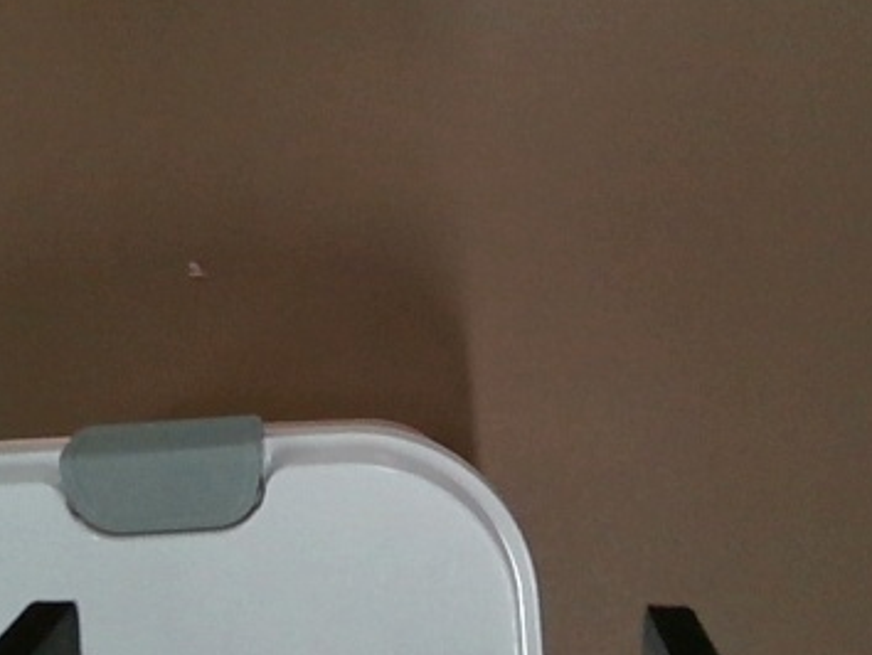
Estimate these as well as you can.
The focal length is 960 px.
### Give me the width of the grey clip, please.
0.036 metres

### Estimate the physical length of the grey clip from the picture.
0.065 metres

